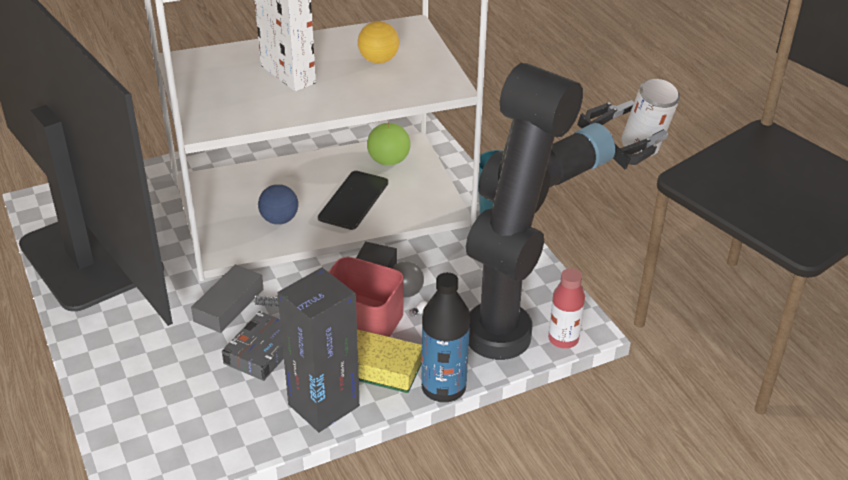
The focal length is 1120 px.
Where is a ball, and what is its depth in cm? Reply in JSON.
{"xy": [378, 42], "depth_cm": 174.7}
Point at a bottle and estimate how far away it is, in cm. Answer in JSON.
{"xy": [445, 342], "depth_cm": 150.3}
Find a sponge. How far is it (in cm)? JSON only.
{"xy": [387, 361], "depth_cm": 159.1}
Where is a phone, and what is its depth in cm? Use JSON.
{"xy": [353, 200], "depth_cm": 189.9}
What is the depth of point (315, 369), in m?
1.46
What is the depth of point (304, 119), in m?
1.67
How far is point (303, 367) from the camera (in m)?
1.48
